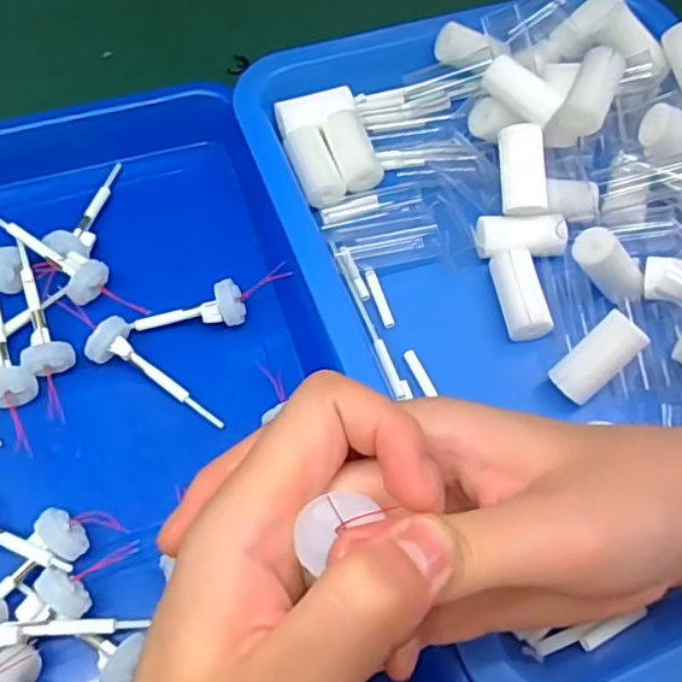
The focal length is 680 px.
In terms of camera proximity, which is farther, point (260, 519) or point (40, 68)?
point (40, 68)

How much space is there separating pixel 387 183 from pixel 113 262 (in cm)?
13.9

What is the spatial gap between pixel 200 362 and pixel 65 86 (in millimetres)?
216

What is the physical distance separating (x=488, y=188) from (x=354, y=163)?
0.07 m

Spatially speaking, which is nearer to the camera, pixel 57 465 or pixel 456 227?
pixel 57 465

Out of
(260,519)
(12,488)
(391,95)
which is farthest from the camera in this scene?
(391,95)

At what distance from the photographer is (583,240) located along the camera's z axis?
301 millimetres

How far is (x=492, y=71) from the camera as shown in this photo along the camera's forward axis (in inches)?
12.72

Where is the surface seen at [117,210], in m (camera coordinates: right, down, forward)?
(-0.113, -0.066, 0.345)

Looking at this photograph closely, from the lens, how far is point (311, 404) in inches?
6.48

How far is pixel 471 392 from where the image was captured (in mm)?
303

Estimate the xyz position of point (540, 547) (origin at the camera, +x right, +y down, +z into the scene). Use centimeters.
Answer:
(4.4, 4.6, 15.3)

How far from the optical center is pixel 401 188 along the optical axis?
13.30 inches

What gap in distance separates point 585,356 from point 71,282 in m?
0.23

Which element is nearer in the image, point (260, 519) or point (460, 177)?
point (260, 519)

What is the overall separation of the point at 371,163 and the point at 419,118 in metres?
0.06

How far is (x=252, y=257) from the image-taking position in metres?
0.33

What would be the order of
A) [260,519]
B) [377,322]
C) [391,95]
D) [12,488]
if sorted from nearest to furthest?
[260,519], [12,488], [377,322], [391,95]

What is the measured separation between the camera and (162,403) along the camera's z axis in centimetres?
29.5

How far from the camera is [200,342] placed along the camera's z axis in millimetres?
307

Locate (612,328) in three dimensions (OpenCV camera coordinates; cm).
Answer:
(11.3, -0.5, 27.9)

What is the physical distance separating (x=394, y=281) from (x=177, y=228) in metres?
0.11

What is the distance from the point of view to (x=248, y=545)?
0.486ft
